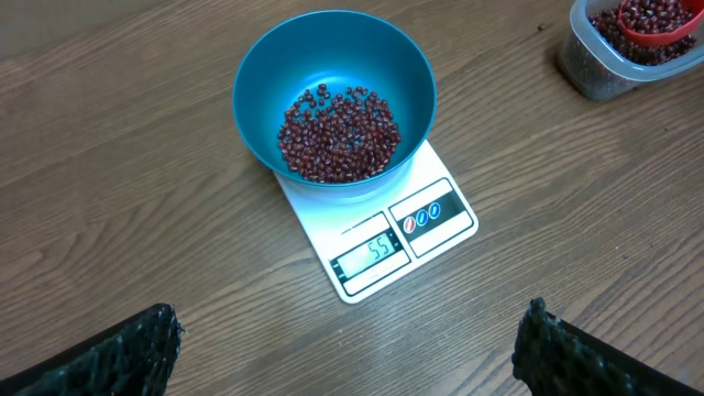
how far to strafe and how far to raise or lower to aim at the bowl at 341,48
A rough figure will do.
left: 0 inches / up: 2 inches

right of the claw: the scale at 382,224? Return a boolean.
true

Along the approach axis, how far is the scale at 382,224 ahead of the jaws? A rough figure will do.
about 9 inches

What advance is still needed to bring the fingertips level with the bowl at 341,48? A rough figure will do.
about 12 inches

